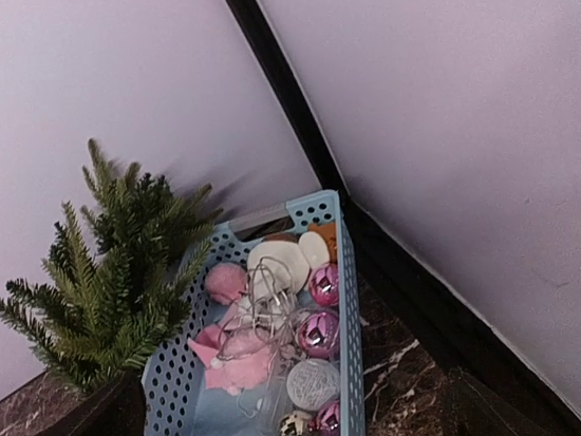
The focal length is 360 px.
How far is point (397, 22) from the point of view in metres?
0.20

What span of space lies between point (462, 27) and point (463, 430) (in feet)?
0.59

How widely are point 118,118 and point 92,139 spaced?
0.05 meters

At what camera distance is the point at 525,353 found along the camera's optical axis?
0.28m

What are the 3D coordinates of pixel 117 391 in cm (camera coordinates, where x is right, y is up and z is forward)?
(-4.6, -4.7, 8.2)

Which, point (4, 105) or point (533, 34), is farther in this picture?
point (4, 105)

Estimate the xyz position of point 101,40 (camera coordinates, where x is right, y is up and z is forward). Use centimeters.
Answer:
(-24.0, 22.5, 37.9)

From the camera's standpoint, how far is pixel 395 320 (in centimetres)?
34.7

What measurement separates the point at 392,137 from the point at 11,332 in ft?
2.27

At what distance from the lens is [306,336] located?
33.8cm

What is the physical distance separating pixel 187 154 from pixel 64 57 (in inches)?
8.74

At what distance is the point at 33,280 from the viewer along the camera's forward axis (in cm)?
48.3

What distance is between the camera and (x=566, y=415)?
0.740 feet

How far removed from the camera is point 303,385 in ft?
1.00

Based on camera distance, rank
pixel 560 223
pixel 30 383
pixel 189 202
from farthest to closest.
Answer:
pixel 30 383
pixel 189 202
pixel 560 223

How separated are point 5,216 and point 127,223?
22.8 cm

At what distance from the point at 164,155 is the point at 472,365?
45.8 cm

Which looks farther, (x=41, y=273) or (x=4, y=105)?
(x=41, y=273)

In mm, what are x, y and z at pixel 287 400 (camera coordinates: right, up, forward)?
(-3, -179, 324)

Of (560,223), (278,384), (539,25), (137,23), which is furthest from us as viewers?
(137,23)

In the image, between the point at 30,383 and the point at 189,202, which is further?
the point at 30,383

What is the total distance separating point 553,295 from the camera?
0.673ft

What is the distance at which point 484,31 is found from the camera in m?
0.14
